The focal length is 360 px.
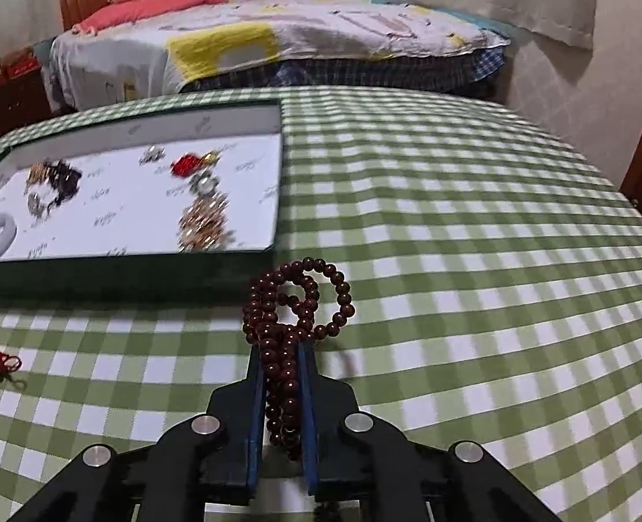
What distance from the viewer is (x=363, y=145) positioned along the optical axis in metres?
0.312

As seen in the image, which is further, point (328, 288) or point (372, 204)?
point (372, 204)

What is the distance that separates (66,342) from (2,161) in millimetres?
301

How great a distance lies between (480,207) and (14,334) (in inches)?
13.01

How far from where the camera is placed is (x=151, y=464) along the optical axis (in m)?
0.056

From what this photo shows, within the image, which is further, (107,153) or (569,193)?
(107,153)

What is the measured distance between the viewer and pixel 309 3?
116.7cm

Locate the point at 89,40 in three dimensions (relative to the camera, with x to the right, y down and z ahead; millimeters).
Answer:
(-787, -793, 875)

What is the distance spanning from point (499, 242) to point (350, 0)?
166.2 centimetres

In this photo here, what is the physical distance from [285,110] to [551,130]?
1482 millimetres

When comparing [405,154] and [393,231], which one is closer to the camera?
[393,231]

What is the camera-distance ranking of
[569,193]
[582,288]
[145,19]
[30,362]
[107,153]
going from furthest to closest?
1. [145,19]
2. [107,153]
3. [569,193]
4. [582,288]
5. [30,362]

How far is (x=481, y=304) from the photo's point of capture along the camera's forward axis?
0.596ft

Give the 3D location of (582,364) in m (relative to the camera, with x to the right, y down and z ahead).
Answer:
(0.147, 0.055, 0.152)

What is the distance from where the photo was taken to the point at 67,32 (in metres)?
1.470

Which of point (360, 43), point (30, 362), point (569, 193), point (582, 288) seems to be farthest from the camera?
point (360, 43)

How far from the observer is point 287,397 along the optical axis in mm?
102

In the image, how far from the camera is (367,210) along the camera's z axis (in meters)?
0.240

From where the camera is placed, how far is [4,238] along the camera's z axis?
0.660ft

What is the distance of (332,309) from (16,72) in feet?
7.787

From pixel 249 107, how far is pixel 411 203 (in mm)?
173

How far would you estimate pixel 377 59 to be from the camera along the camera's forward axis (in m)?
0.791

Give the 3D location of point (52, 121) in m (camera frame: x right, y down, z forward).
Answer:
(-0.484, -0.264, 0.478)
